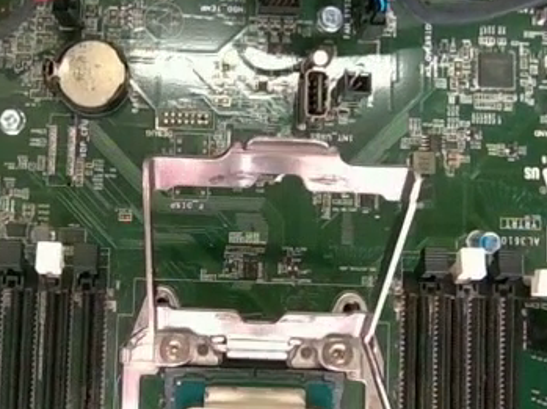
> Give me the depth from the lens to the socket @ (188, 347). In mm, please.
about 173 mm
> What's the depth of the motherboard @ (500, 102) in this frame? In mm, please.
about 198 mm
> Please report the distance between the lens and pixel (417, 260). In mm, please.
about 189 mm
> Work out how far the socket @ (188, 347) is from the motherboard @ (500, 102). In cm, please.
about 12.0 cm
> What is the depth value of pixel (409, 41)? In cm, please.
about 19.6 cm
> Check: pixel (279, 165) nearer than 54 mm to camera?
no
